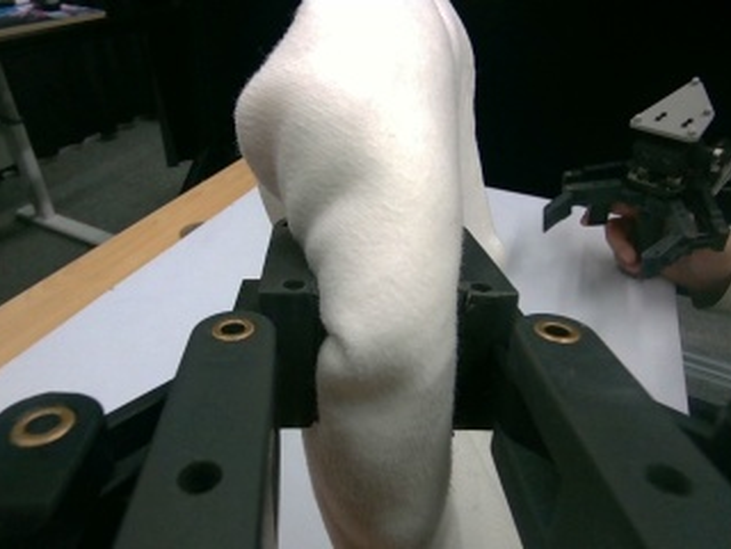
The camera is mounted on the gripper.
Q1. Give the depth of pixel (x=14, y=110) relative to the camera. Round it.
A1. The distance between the lens and pixel (x=14, y=110) is 154 cm.

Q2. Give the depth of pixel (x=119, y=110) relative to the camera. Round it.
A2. The distance between the lens and pixel (x=119, y=110) is 254 cm.

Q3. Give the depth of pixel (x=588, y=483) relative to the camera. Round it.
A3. The distance between the lens and pixel (x=588, y=483) is 6 cm.

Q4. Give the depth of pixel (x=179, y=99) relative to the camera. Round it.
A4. The distance between the lens and pixel (x=179, y=99) is 154 cm.

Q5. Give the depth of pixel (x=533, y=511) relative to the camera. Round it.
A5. The distance between the lens and pixel (x=533, y=511) is 7 cm.

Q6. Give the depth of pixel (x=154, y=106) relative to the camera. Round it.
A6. The distance between the lens and pixel (x=154, y=106) is 274 cm.

